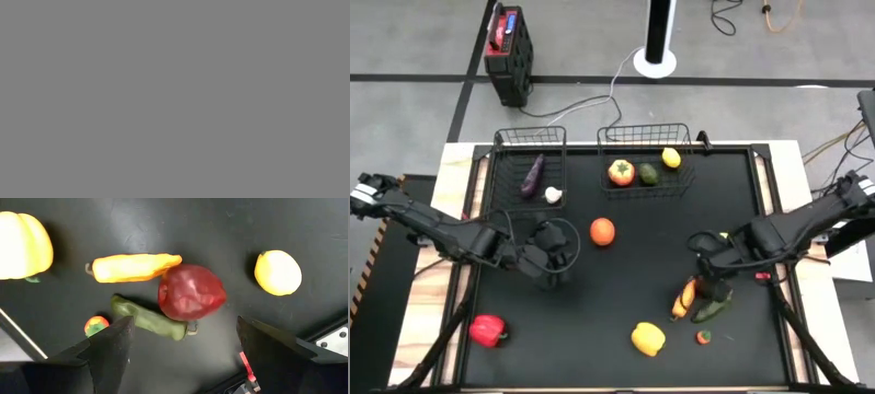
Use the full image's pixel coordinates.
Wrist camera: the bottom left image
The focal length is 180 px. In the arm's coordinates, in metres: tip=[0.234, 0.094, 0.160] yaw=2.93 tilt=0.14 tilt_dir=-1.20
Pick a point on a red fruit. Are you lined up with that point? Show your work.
Red fruit: pixel (190, 292)
Where the gripper would land: (188, 288)
Error right in the image ≈ 0.002 m
Error up in the image ≈ -0.005 m
Image right, in the arm's axes = (cos(yaw), sin(yaw)) = (cos(2.93), sin(2.93)) = (-0.978, 0.210)
Image up, in the arm's axes = (-sin(yaw), cos(yaw)) = (-0.210, -0.978)
Move = error right × image right + error up × image up = 0.002 × (-0.978, 0.210) + (-0.005) × (-0.210, -0.978) = (-0.001, 0.005) m
Goal = tip + move = (0.234, 0.094) + (-0.001, 0.005) = (0.233, 0.099) m
Distance to move = √((-0.001)² + 0.005²) = 0.005 m
Lined up (within 0.02 m)? 0.005 < 0.02, so yes
